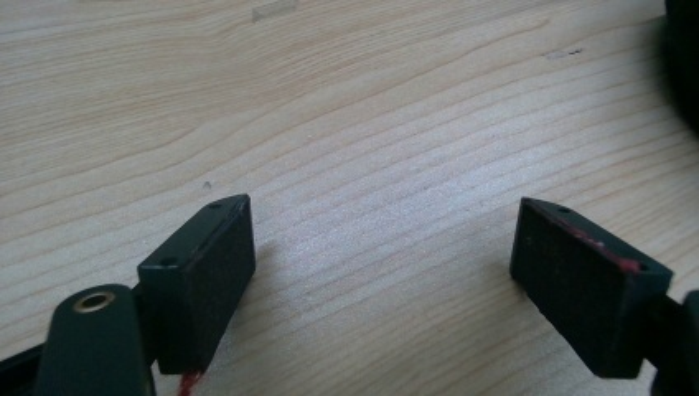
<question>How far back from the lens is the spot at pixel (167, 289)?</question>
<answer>6.1 cm</answer>
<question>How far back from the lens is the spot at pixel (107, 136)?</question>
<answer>13.1 cm</answer>
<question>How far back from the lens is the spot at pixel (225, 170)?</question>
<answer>12.3 cm</answer>
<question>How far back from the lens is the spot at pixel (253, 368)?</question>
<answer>9.4 cm</answer>
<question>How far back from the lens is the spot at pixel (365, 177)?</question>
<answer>12.2 cm</answer>
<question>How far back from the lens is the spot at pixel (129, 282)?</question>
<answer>10.6 cm</answer>
